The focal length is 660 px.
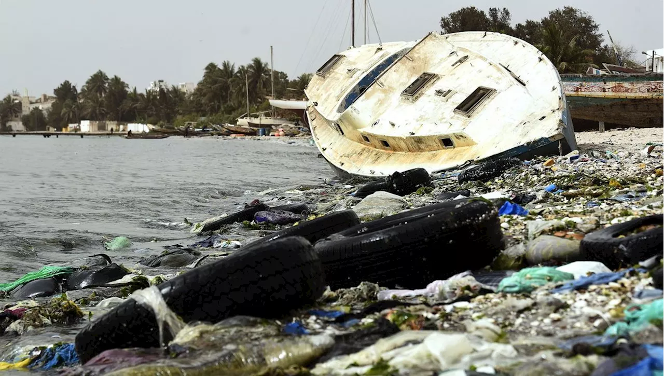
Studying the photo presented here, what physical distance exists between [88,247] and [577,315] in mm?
7778

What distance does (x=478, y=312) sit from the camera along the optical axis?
11.4ft

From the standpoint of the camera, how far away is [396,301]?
12.7ft

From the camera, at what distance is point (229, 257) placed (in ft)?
13.0

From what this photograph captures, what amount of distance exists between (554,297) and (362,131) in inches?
449

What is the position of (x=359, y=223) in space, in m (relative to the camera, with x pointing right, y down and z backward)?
(0.26, 0.34, -6.32)

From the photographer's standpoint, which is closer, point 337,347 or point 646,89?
point 337,347

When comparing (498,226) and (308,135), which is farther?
(308,135)

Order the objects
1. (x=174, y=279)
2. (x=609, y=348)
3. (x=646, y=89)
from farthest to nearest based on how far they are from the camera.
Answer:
(x=646, y=89), (x=174, y=279), (x=609, y=348)

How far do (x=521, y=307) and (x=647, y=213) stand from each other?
260 cm

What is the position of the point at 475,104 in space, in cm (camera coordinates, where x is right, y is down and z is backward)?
(288, -168, -1330)

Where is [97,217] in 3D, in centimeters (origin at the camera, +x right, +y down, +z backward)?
(-448, 55, -1264)

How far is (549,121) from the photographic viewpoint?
40.9 feet

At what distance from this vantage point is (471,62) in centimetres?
1484

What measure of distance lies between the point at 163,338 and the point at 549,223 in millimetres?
3183

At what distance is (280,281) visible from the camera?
12.6 ft

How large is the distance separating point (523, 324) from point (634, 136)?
66.3ft

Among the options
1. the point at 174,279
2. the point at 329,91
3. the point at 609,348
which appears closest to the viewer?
the point at 609,348

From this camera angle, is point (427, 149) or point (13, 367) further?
point (427, 149)

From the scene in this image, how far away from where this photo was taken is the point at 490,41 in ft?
53.8

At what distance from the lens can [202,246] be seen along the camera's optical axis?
8586 mm

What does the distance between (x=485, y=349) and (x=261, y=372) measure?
1.00m

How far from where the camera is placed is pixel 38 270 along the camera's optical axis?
7.72 meters
